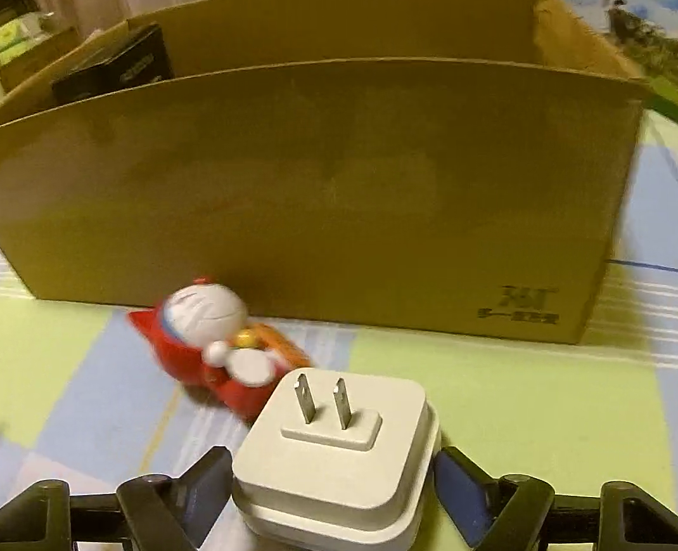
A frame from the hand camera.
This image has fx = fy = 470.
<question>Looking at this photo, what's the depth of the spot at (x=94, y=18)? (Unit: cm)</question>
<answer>145.1</answer>
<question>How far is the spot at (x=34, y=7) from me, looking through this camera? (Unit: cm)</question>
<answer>144.3</answer>
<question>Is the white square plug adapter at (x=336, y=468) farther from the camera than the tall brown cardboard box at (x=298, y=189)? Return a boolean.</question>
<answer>false</answer>
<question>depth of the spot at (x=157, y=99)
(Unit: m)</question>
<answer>0.157</answer>
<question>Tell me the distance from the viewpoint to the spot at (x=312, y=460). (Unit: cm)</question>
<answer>12.0</answer>
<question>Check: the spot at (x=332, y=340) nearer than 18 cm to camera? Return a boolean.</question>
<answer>false</answer>
